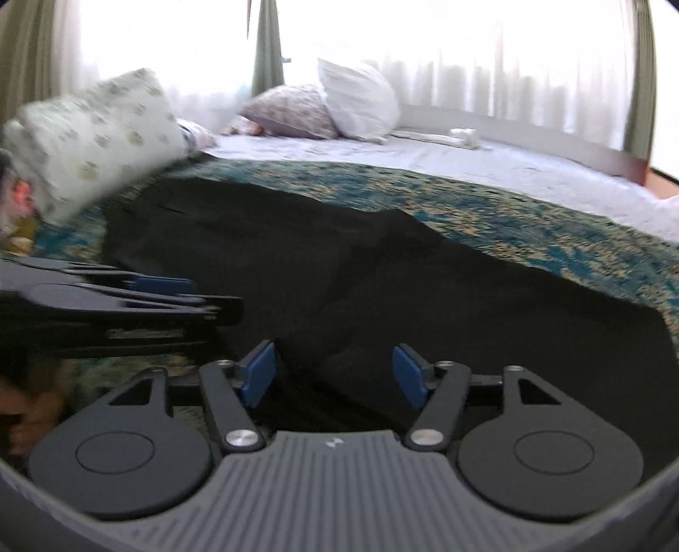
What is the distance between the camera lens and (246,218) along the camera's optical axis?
0.325 meters

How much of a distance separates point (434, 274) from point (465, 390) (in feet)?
0.624

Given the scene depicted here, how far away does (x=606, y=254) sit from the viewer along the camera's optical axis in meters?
0.340

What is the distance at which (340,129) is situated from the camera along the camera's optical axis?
1.102 meters

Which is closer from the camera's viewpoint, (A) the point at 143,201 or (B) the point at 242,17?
(A) the point at 143,201

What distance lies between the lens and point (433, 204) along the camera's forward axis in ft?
1.531

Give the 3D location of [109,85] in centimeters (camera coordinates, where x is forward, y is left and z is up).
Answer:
(57.0, 60.0, 48.7)

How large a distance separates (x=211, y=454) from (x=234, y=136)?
4.741 feet

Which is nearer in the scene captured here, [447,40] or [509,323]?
[509,323]

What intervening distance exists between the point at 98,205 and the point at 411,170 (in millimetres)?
667

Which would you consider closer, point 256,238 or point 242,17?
point 256,238

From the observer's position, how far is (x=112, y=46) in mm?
886

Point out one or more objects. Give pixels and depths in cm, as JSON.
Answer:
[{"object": "patterned pillow", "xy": [93, 136], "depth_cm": 48.3}]

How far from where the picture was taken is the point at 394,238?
30.1 cm

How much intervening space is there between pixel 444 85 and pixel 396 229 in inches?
59.97

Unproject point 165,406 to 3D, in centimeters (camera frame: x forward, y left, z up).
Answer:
(6.5, 4.2, -3.4)

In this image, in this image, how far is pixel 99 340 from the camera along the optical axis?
0.103 meters

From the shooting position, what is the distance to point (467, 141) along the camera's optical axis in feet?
3.681
